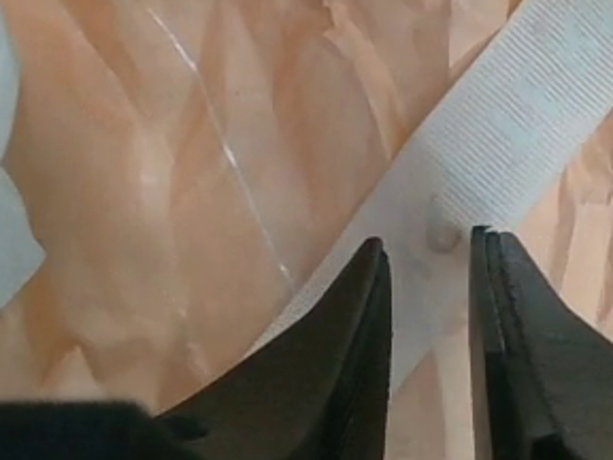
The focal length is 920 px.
How far does the point at 560,184 lie from the point of view of this shot?
A: 0.038m
B: 0.160m
C: 0.078m
B

How far is the point at 431,158 from me, looking through this camera?
A: 0.155m
B: 0.075m
A

Can you estimate how far the point at 577,196 is from the point at 545,214? Give it in meters.
0.007m.

Depth ordering question: the point at 601,316 in front of the point at 386,277 relative to the camera?
A: Yes
B: No
B

How far back from the lens is the point at 156,228?
A: 0.057m
B: 0.033m
C: 0.171m
D: 0.099m
C

